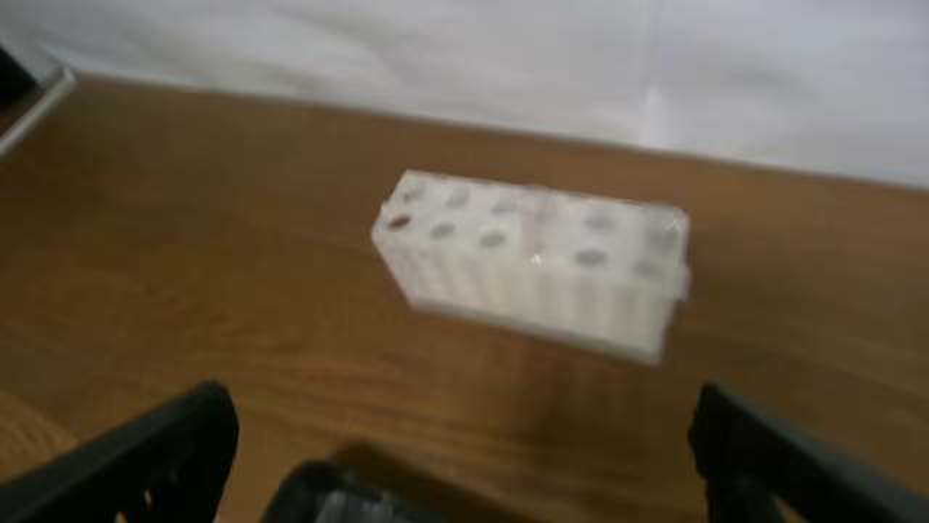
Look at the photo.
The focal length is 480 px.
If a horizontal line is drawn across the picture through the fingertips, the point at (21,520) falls below it.
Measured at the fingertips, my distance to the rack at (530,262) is 18 cm.
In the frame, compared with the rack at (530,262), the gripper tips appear lower.
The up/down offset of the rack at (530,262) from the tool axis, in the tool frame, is 5 cm down.
